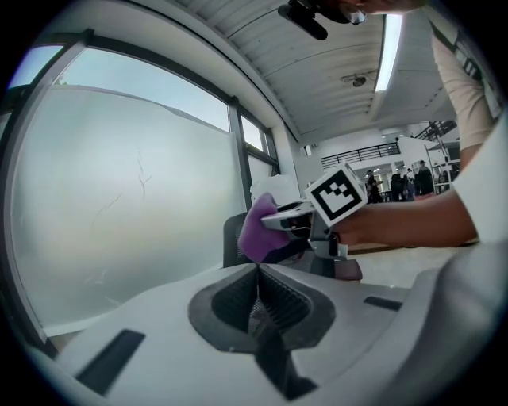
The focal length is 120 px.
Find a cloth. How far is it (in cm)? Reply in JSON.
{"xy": [256, 241], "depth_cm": 25.3}
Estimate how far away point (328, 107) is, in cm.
183.0
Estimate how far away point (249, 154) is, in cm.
142.5
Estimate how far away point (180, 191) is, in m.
0.71
